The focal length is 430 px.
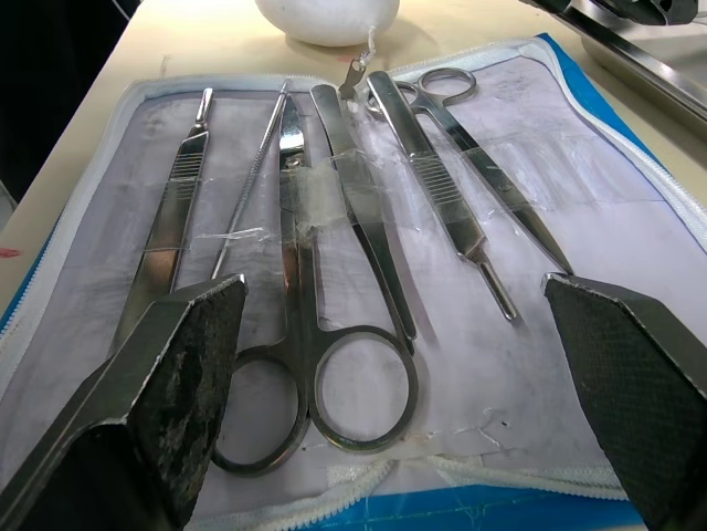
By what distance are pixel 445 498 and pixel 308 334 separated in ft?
0.143

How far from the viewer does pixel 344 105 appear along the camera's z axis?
0.167m

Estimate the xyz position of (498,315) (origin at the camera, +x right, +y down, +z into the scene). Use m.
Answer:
(0.034, 0.013, 0.103)

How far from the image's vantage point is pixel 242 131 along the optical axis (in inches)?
6.15

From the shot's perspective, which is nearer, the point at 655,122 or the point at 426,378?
the point at 426,378

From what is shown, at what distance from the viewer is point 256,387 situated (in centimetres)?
9.4

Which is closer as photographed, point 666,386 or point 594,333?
point 666,386

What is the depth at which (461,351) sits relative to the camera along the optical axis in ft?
0.320

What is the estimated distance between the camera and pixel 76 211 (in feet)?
0.403

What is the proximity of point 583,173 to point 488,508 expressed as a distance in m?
0.102

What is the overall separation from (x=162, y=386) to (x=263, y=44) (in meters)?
0.202

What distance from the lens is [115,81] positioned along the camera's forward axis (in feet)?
0.644

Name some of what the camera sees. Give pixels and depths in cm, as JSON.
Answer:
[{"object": "instruments", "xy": [354, 221], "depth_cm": 12.1}]

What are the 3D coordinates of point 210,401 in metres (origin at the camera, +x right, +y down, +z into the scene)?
(-0.026, 0.025, 0.077)

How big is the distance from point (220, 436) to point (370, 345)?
3.7cm

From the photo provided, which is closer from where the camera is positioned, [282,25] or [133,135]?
[133,135]

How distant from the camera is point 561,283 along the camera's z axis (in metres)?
0.096

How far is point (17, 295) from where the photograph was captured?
0.107m
